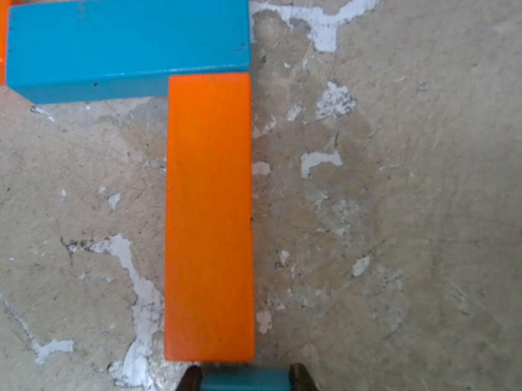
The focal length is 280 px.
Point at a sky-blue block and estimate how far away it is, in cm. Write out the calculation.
Position in the image: (100, 49)
Edges: (6, 57), (249, 36)
Apparent size = √((249 − 6)² + (57 − 36)²) = 244 px
Real size ≈ 8.9 cm
Distance = focal length × real size ÷ apparent size = 280 × 8.9 ÷ 244 = 10.2 cm
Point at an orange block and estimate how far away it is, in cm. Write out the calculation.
Position in the image: (208, 189)
Edges: (166, 217), (250, 217)
Apparent size = 250 − 166 = 84 px
Real size ≈ 2.8 cm
Distance = focal length × real size ÷ apparent size = 280 × 2.8 ÷ 84 = 9.3 cm
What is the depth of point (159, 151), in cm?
11.0
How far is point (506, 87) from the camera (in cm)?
10.4
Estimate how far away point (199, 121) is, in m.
0.094
